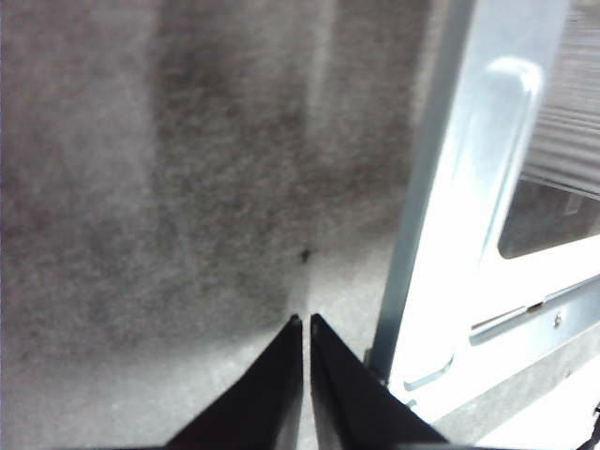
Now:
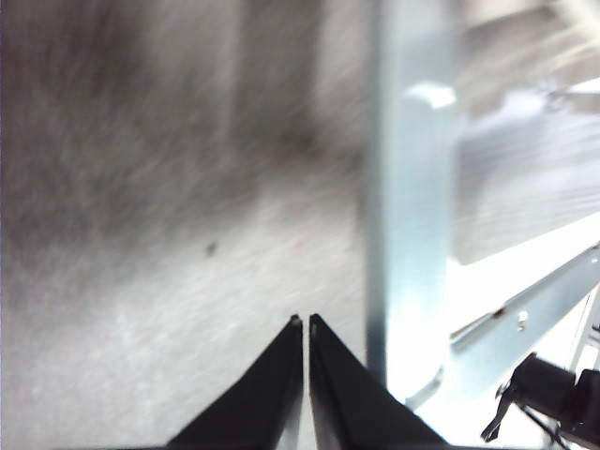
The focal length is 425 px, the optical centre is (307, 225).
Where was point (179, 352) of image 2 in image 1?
hidden
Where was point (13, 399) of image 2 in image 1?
[98, 413]
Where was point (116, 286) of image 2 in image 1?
[208, 293]
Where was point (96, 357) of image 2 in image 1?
[184, 369]
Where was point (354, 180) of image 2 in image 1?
hidden
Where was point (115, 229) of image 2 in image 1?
[209, 230]
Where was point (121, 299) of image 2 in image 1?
[212, 307]
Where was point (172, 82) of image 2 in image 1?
[278, 59]
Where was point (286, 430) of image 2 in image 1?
on the gripper
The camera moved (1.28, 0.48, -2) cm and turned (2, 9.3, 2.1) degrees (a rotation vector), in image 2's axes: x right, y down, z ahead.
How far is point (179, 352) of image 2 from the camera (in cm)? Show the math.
Same point in image 1: hidden, so can't triangulate
Estimated depth: about 14.7 cm
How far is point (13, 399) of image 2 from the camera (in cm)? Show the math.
Same point in image 1: (98, 413)
Lens distortion: small
Without the rotation = (98, 413) rotated by (-2, -9.3, -2.1) degrees = (8, 461)
Disparity in y = 461 - 399 = 62 px
Pixels from centre = 461 - 225 = 236 px
Depth = (focal length * move down - pixels from centre * move ahead) / disparity = (425 * 0.48 - 236 * (-2)) / 62 = (204 - (-472)) / 62 = 676 / 62 = 10.9 cm
